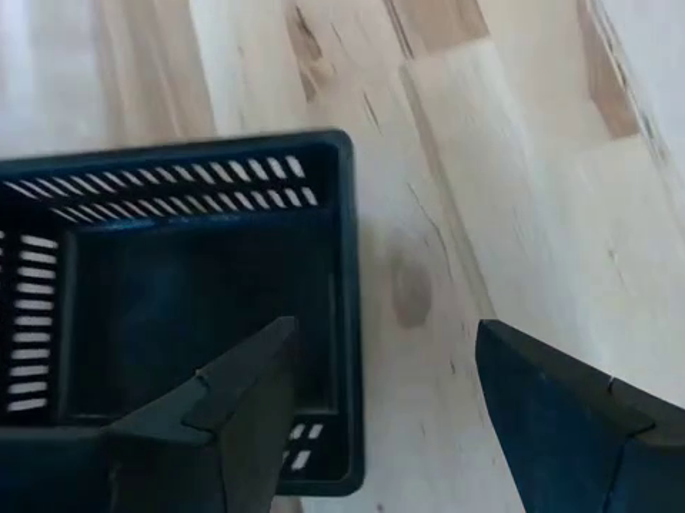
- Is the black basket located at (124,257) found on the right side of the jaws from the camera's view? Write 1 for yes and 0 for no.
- 0
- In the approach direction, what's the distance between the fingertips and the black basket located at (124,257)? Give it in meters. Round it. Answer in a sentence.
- In the gripper's forward direction, the gap from the tips to the black basket located at (124,257) measures 0.10 m.
